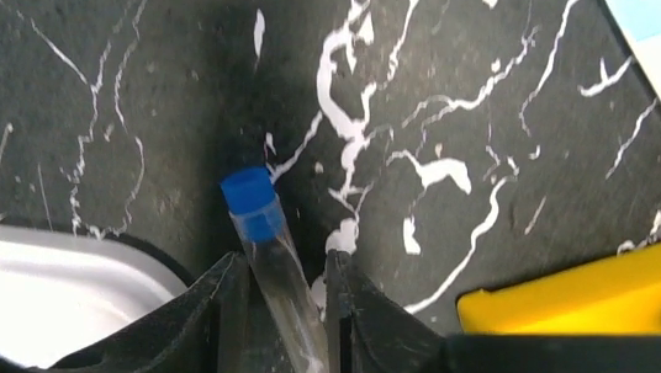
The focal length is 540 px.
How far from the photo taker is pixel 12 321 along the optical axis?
0.447 ft

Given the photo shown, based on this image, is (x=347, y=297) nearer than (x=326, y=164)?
Yes

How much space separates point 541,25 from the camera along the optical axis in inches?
5.45

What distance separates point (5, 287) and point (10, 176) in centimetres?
2.9

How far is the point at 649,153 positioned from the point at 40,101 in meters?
0.164

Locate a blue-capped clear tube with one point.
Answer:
[263,230]

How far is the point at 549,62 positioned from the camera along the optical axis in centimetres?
14.1

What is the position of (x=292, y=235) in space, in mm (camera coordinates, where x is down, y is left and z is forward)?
(14, 11, 150)

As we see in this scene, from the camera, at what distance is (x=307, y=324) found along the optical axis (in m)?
0.155

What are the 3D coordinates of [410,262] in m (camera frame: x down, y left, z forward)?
(0.022, -0.023, 0.155)

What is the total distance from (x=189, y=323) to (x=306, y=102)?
0.069 m

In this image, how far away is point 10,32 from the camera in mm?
128

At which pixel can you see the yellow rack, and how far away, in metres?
(602, 280), 0.153 metres

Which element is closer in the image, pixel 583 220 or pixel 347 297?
pixel 347 297

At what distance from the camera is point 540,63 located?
14.1cm

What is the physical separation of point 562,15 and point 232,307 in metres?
0.110

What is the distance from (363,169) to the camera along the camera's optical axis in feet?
0.479

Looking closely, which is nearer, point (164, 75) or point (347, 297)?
point (347, 297)

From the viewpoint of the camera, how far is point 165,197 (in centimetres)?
14.3
